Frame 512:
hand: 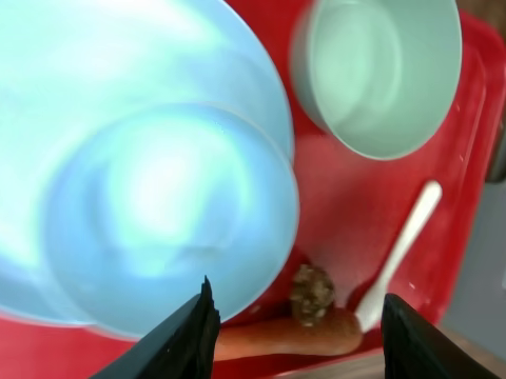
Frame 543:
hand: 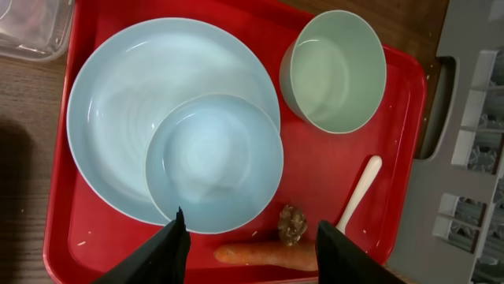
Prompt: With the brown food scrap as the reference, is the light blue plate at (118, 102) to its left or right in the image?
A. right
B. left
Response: B

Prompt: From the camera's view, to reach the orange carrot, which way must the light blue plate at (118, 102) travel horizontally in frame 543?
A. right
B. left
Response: A

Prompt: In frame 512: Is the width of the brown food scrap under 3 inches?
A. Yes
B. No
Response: A

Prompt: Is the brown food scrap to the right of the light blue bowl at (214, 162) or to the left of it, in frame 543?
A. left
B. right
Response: B

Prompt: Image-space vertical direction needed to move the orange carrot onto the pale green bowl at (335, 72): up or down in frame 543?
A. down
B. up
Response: B

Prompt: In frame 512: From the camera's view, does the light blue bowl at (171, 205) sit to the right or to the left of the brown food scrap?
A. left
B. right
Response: A

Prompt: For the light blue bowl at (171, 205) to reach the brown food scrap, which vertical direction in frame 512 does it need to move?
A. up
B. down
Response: B

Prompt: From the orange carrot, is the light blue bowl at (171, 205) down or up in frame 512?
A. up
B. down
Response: A

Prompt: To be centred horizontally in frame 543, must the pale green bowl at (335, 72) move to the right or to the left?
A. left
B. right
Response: A

